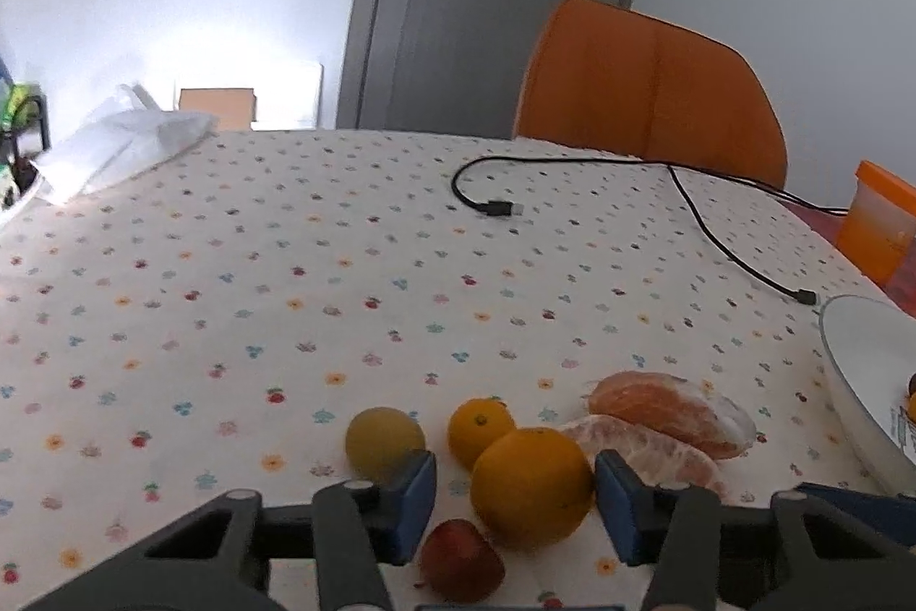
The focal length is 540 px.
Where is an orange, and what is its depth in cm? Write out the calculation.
Location: (531, 492)
Opposite edges: (481, 518), (584, 456)
Apparent span = √((584 - 481)² + (518 - 456)²) = 120 px
Actual span ≈ 3.3 cm
Depth = focal length × actual span / apparent span = 540 × 3.3 / 120 = 14.8 cm
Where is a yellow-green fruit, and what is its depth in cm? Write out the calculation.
Location: (382, 437)
Opposite edges: (353, 469), (407, 414)
Apparent span = √((407 - 353)² + (469 - 414)²) = 77 px
Actual span ≈ 2.5 cm
Depth = focal length × actual span / apparent span = 540 × 2.5 / 77 = 17.5 cm
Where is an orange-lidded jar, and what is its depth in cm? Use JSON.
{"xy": [888, 211], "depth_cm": 43.7}
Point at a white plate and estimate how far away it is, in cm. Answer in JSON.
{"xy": [876, 345], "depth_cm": 30.6}
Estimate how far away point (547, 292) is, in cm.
29.1
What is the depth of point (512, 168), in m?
0.429
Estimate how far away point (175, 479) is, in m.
0.147
